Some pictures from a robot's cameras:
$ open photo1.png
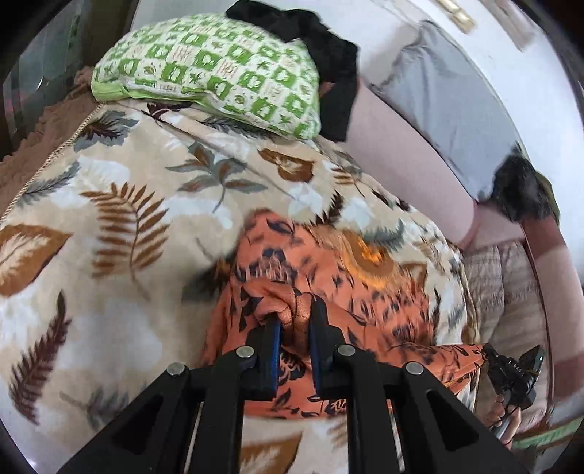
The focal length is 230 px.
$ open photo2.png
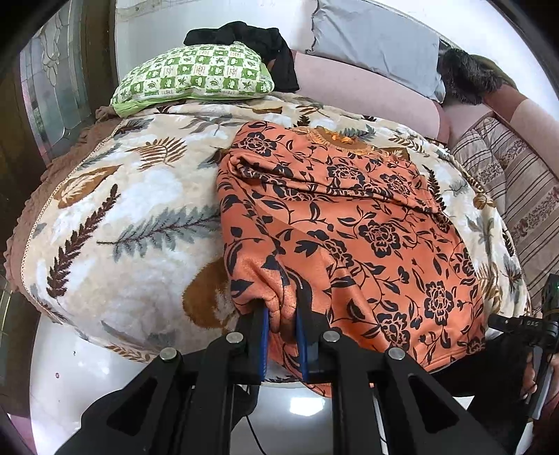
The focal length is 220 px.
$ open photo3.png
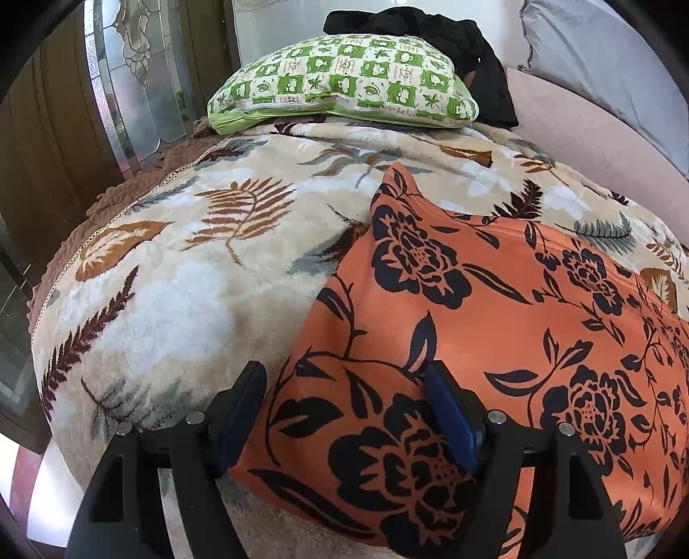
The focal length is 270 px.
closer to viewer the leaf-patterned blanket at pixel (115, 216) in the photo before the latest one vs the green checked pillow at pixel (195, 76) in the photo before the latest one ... the leaf-patterned blanket
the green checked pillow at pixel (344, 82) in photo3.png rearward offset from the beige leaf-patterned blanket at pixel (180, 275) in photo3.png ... 141 millimetres
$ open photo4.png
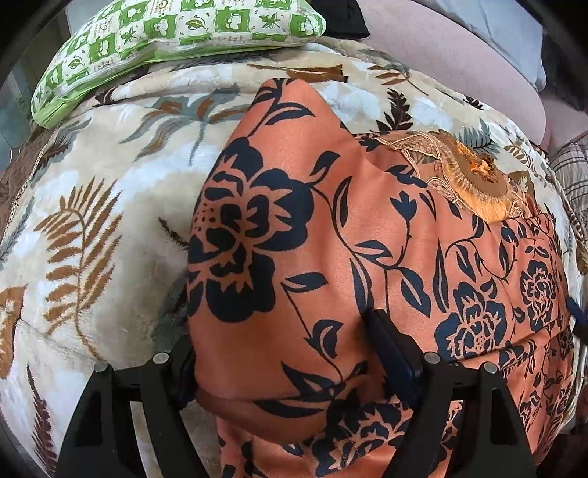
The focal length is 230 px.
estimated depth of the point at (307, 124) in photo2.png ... 509 millimetres
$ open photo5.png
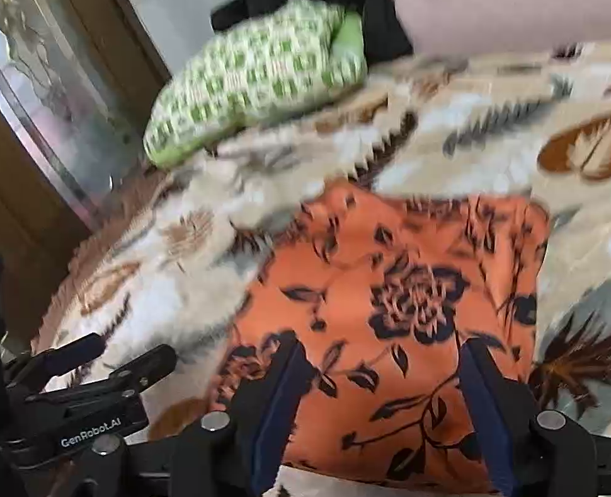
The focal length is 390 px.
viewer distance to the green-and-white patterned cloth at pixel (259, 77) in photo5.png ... 650 millimetres
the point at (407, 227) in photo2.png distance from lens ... 320 millimetres
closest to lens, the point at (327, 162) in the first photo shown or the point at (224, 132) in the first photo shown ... the point at (224, 132) in the first photo shown
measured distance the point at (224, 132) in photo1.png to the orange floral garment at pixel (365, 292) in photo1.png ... 387 millimetres
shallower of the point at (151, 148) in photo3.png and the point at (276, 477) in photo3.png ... the point at (276, 477) in photo3.png
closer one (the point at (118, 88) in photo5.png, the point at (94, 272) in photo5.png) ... the point at (94, 272) in photo5.png
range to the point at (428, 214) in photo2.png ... 359 millimetres
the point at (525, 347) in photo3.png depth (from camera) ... 118 millimetres
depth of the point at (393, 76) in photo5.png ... 643 millimetres
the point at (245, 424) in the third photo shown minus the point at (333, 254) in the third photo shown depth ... -117 millimetres
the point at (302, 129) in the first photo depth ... 392 millimetres
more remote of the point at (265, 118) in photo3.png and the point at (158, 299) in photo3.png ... the point at (265, 118) in photo3.png
